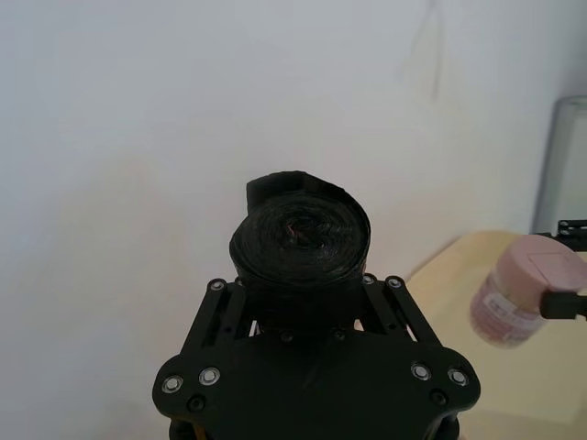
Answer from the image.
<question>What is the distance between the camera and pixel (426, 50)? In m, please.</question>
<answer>0.403 metres</answer>
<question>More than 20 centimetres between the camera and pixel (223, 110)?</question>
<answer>yes</answer>
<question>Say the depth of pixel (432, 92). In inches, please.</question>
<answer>17.0 inches</answer>
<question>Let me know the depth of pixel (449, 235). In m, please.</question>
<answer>0.594 metres</answer>
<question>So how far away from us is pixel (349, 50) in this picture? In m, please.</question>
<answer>0.348 metres</answer>
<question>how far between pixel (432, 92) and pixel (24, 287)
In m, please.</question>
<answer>0.440 metres</answer>
